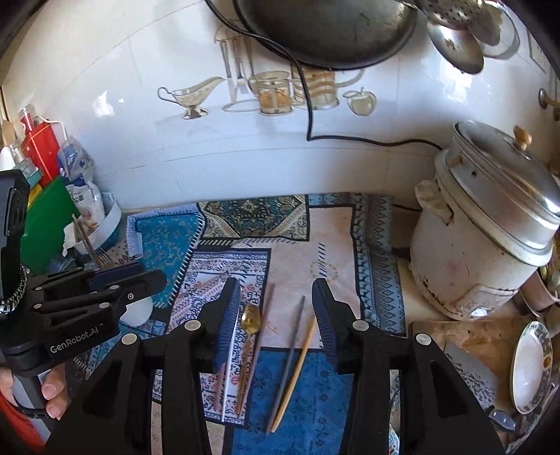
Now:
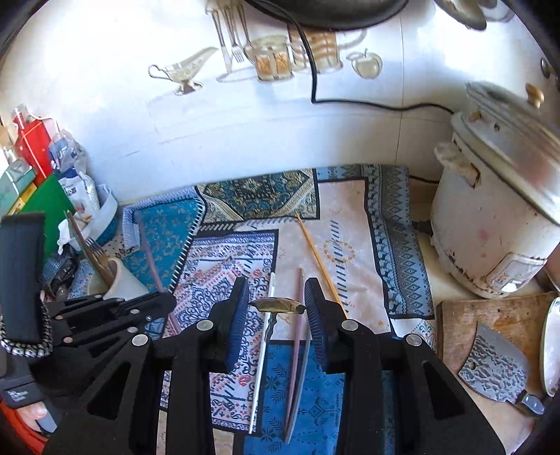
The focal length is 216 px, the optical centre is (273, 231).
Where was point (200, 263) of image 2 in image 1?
[199, 275]
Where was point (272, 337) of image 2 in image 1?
[261, 344]
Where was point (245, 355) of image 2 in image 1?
[237, 358]
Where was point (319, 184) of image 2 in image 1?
[310, 209]
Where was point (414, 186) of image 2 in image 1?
[398, 214]
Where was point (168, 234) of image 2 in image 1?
[170, 245]
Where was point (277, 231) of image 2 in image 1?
[269, 250]
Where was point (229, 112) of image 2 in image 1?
[231, 140]
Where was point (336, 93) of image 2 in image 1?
[330, 129]
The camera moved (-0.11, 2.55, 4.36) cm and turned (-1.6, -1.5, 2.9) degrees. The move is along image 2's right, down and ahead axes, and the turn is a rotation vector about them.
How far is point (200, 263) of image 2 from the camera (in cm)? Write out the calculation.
Same point in image 1: (199, 275)
Lens distortion: small
Corrected for the turn = (199, 275) rotated by (1.6, 1.5, -2.9) degrees = (208, 272)
Disparity in y = 272 - 263 = 9 px, too small to triangulate
Estimated depth ≈ 36.9 cm
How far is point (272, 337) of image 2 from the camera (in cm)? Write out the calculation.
Same point in image 1: (261, 344)
Lens distortion: too large to triangulate
Estimated depth ≈ 26.4 cm
